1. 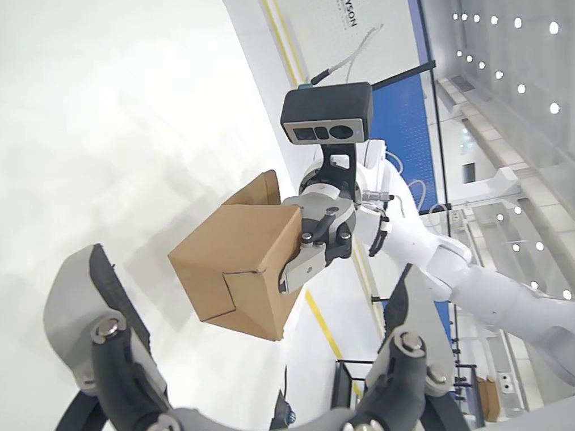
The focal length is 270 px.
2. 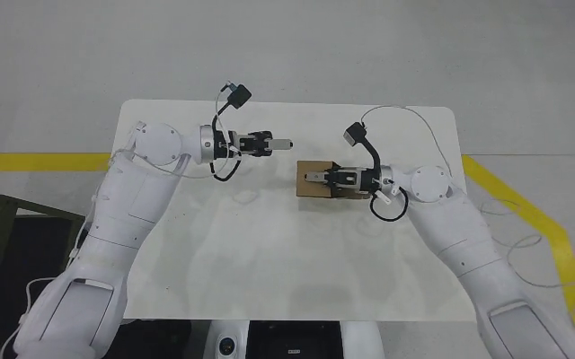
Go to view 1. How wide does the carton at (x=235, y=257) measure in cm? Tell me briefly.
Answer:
Best guess: 11.1 cm.
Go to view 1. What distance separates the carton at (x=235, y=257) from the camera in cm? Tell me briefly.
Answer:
18.6 cm or so.
